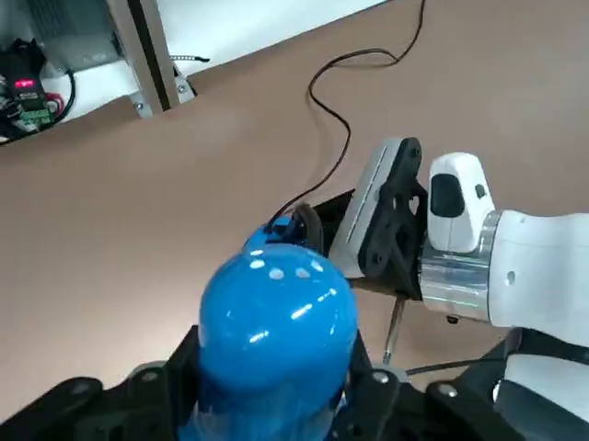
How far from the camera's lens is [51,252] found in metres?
0.406

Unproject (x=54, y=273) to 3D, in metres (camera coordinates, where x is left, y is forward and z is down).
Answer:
(0.274, 0.401, 0.054)

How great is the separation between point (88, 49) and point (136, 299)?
32.2 centimetres

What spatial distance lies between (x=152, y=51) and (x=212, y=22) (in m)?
0.197

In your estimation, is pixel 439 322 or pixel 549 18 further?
pixel 549 18

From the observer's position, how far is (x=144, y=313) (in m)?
0.409

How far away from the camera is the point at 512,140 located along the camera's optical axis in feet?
1.824

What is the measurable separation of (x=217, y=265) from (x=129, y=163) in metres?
0.169

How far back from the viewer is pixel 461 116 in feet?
1.801

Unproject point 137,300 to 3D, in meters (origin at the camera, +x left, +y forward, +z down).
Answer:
(0.183, 0.410, 0.087)

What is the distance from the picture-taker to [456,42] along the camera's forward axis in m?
0.580

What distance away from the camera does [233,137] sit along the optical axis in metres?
0.476

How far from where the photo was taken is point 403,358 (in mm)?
450

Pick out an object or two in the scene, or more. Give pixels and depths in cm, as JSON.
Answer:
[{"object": "lampshade", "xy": [276, 321], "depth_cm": 11.8}]

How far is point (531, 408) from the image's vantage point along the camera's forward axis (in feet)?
0.861

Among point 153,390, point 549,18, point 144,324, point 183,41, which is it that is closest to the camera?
point 153,390

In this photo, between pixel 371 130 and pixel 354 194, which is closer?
pixel 354 194

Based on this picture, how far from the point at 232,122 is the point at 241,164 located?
2.43 inches
